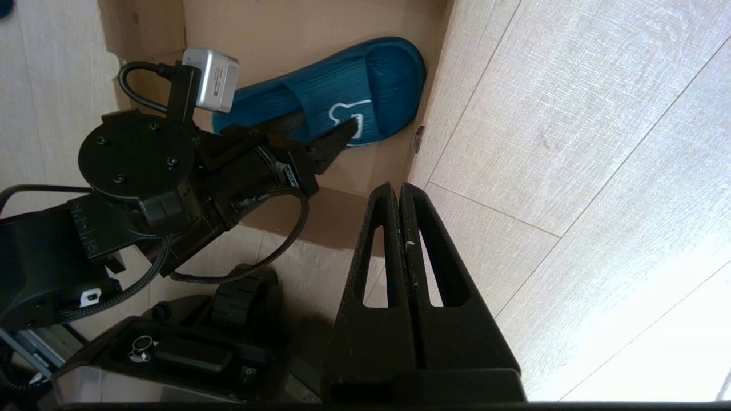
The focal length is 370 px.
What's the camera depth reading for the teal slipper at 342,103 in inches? 16.2
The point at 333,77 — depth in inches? 15.8
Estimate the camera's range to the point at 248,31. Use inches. 17.4
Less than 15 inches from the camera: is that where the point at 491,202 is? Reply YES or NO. NO
